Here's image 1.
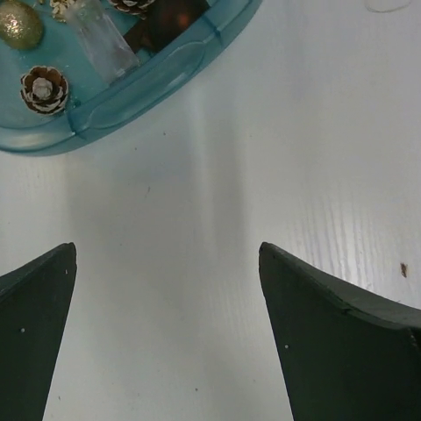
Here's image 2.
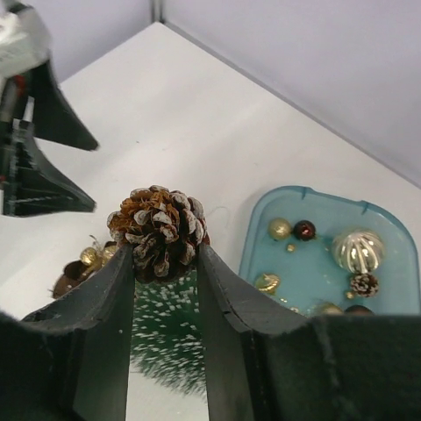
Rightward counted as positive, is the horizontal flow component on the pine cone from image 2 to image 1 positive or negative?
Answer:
negative
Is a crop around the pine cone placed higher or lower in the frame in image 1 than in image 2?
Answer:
higher
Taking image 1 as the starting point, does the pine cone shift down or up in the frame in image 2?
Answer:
down
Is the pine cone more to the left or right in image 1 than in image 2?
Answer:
left
